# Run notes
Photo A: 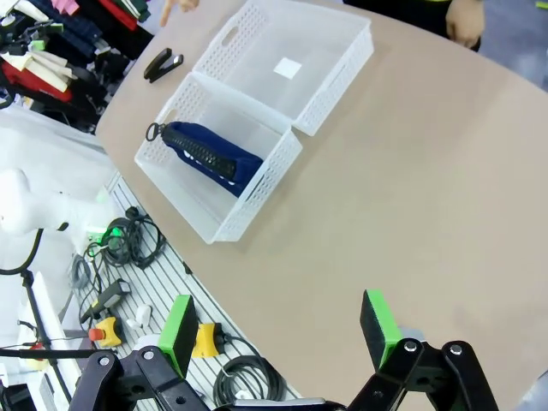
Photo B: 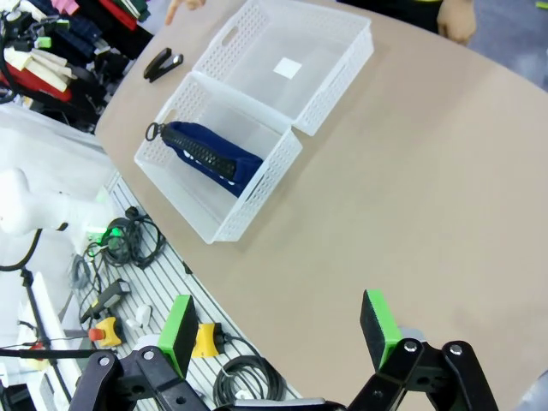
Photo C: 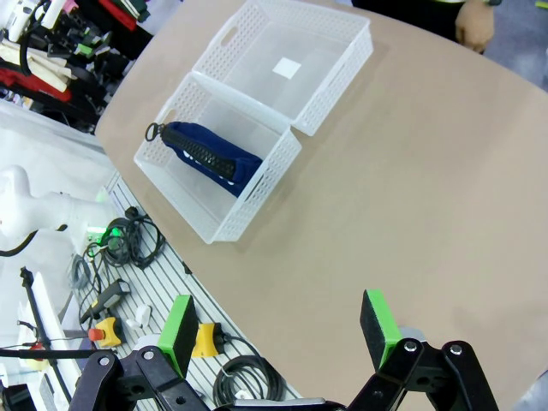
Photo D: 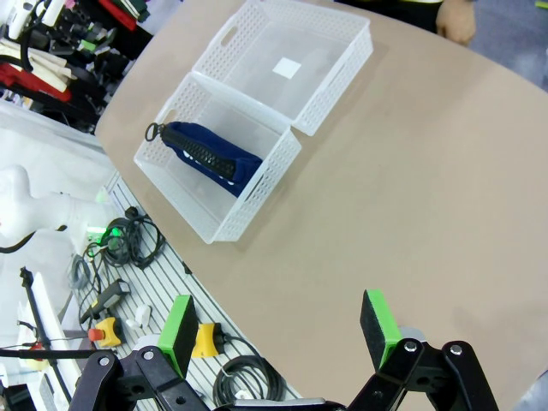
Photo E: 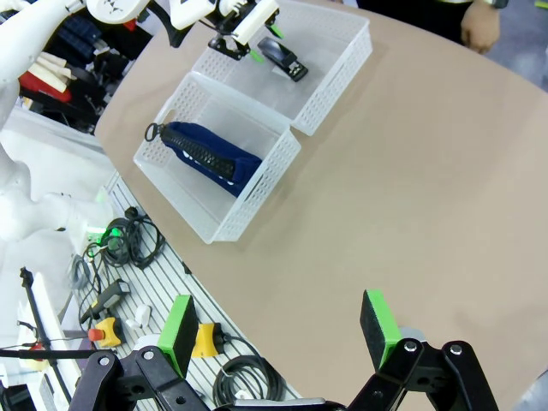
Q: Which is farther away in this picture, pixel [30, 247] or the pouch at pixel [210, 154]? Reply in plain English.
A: Of pixel [30, 247] and the pouch at pixel [210, 154], the one sitting further away is pixel [30, 247].
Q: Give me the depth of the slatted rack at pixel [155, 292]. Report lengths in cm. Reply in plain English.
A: In camera coordinates, the slatted rack at pixel [155, 292] has a depth of 77.6 centimeters.
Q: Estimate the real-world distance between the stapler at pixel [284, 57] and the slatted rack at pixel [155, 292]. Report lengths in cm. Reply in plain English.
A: The distance of the stapler at pixel [284, 57] from the slatted rack at pixel [155, 292] is about 65.1 centimeters.
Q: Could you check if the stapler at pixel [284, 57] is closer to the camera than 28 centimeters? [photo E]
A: no
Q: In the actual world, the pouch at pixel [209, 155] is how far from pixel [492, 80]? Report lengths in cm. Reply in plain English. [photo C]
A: In the real scene, the pouch at pixel [209, 155] and pixel [492, 80] are separated by 46.0 centimeters, point to point.
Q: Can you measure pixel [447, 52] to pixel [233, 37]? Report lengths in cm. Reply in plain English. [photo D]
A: A string stretched from pixel [447, 52] to pixel [233, 37] would measure 41.5 centimeters.
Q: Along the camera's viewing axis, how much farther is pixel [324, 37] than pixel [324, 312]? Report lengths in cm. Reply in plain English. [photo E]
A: Pixel [324, 37] is farther from the camera than pixel [324, 312] by 9.6 centimeters.
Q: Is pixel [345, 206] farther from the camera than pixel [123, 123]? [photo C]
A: no
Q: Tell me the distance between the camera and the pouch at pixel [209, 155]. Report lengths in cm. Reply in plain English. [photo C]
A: The distance from the camera to the pouch at pixel [209, 155] comes out to 46.6 centimeters.
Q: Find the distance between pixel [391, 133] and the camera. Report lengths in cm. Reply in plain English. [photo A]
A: The z-distance from the camera to pixel [391, 133] is 43.0 centimeters.
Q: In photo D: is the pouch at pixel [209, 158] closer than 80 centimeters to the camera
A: yes
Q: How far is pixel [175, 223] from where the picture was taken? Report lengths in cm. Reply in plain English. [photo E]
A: From the lens, pixel [175, 223] is about 59.8 centimeters away.
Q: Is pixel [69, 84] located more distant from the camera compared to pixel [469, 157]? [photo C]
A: yes
